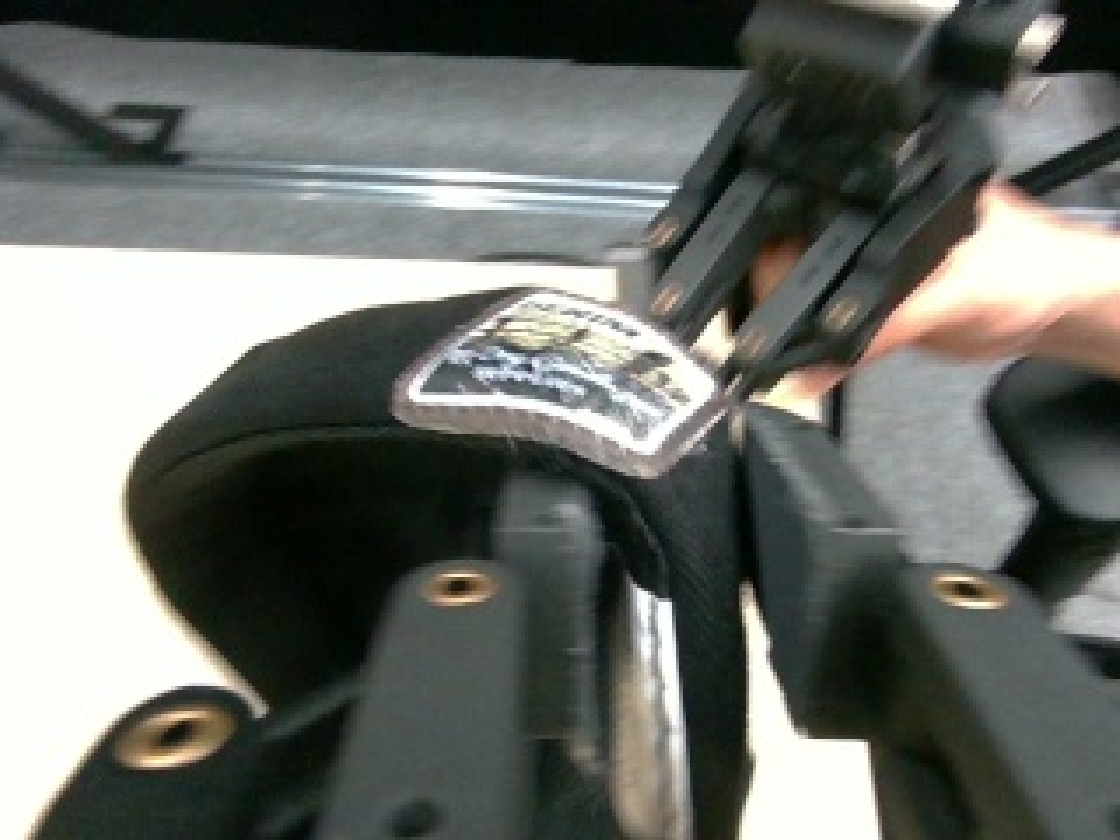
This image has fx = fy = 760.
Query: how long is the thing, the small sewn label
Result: 36 mm
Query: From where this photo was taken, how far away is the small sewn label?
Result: 90 mm
